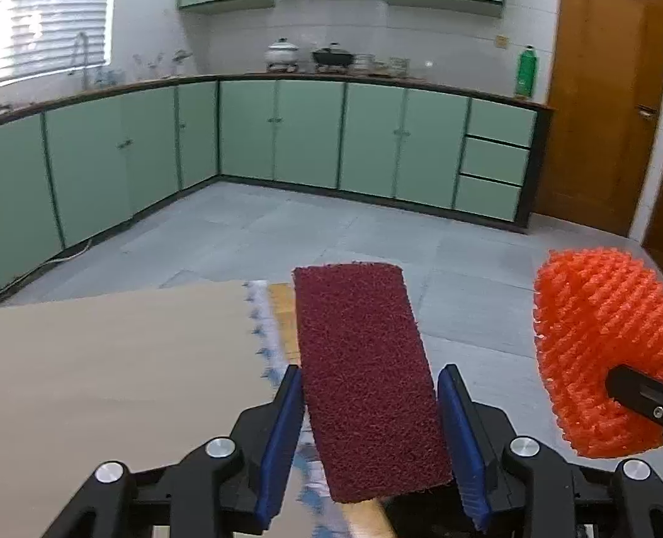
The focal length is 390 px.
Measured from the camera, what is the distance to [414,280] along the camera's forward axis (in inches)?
62.52

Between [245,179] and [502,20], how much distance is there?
2.111 metres

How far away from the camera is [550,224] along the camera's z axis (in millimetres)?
2281

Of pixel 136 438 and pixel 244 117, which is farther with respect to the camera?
pixel 244 117

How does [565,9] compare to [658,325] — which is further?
[565,9]

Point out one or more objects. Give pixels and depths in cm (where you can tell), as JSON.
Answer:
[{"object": "net", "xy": [604, 350]}, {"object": "bin", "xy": [434, 532], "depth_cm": 53.0}, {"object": "table", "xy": [88, 400], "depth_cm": 33.8}]

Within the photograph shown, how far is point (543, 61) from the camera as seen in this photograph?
2016 mm

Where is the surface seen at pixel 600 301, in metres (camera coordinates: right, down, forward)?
(0.125, 0.015, 0.148)

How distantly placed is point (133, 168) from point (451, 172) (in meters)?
1.810

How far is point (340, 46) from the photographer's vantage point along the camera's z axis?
246.4cm

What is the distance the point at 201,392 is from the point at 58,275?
5.318 feet

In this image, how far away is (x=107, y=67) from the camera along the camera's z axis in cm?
197.6

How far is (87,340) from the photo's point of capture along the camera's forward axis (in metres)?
0.422

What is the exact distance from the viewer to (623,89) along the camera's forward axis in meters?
1.861

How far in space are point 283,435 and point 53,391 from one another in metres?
0.412

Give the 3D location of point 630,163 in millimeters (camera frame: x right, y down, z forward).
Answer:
(2099, -773, 2051)

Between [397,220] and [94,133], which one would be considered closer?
[94,133]

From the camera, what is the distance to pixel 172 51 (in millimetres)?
2448
